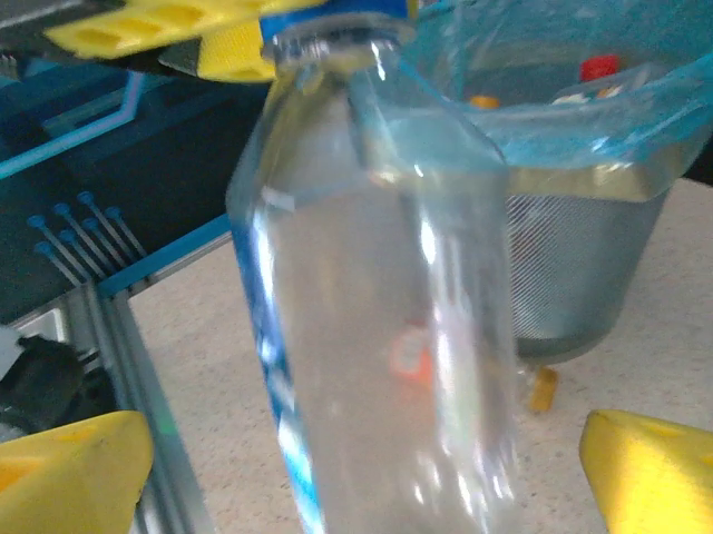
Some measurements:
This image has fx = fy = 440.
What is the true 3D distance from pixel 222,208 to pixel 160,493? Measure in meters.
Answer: 0.491 m
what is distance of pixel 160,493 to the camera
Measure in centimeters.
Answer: 42.9 cm
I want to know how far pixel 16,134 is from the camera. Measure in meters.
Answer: 0.565 m
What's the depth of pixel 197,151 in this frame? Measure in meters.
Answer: 0.710 m
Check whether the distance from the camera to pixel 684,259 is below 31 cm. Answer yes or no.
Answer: No
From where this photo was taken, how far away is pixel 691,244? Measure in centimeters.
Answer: 50.2 cm
